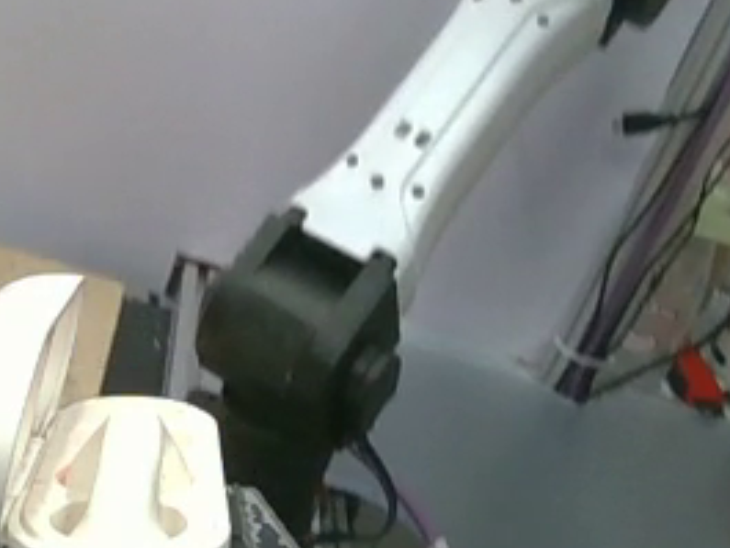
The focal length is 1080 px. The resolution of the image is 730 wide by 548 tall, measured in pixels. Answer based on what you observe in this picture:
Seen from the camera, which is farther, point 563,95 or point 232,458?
point 563,95

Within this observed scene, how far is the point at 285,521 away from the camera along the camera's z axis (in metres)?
0.51

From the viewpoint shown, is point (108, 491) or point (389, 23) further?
point (389, 23)

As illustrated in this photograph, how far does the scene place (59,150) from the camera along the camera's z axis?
74.4 cm

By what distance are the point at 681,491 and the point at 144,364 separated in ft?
1.21

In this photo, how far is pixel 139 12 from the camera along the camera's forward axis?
71.1 centimetres

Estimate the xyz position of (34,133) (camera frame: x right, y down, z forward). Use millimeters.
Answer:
(-233, -100, 737)

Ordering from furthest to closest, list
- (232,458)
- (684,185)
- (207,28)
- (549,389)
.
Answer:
1. (549,389)
2. (684,185)
3. (207,28)
4. (232,458)

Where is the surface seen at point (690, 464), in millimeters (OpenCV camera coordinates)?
(224, 135, 794)

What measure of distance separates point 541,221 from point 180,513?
27.60 inches

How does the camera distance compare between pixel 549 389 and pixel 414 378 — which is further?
pixel 549 389

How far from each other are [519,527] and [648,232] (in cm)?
25.6

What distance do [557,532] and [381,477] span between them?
120 millimetres

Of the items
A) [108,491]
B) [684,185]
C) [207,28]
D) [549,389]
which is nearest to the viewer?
[108,491]

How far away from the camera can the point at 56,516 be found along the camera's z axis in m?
0.11

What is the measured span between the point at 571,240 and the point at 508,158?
0.08m

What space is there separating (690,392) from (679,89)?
25.4 cm

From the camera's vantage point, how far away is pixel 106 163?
2.463 feet

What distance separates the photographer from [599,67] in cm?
75.7

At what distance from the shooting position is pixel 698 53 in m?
0.75

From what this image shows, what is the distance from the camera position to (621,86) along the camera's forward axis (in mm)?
764

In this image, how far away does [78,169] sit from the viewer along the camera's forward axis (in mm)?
751

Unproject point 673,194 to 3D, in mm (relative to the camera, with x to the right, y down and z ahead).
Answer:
(204, -53, 773)
